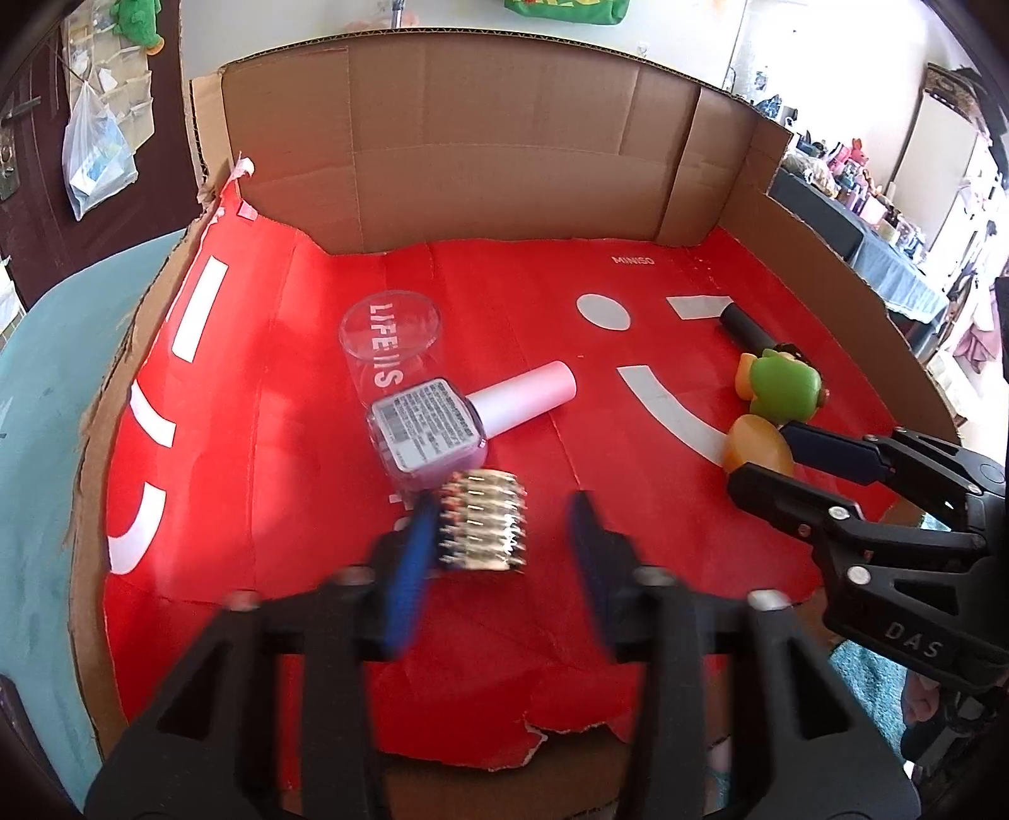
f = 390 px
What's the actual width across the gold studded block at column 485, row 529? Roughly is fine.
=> Approx. 25 mm
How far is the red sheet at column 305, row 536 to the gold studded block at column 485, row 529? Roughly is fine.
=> Approx. 60 mm
